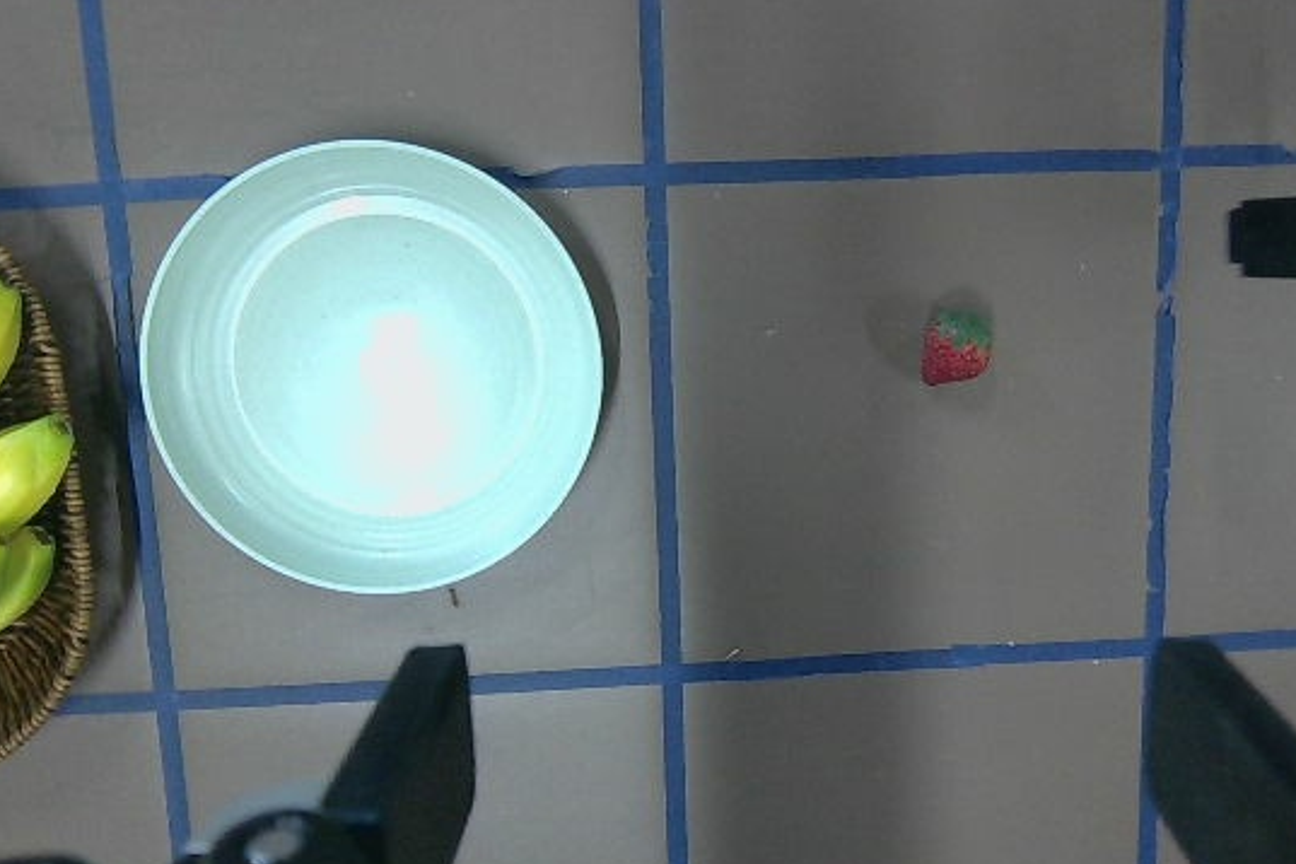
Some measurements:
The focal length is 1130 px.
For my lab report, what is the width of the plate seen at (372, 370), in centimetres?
19.5 centimetres.
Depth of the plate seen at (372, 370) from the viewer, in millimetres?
504 millimetres.
